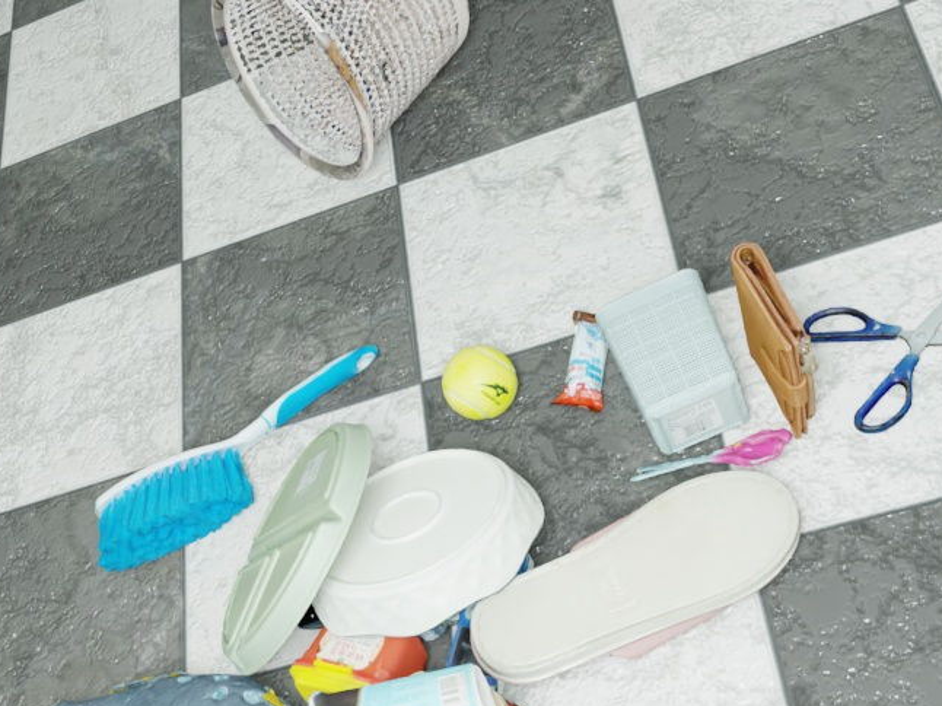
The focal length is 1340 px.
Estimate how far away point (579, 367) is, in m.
1.149
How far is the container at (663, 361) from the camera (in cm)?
109.0
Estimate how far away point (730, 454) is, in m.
1.066
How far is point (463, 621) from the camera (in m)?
1.073
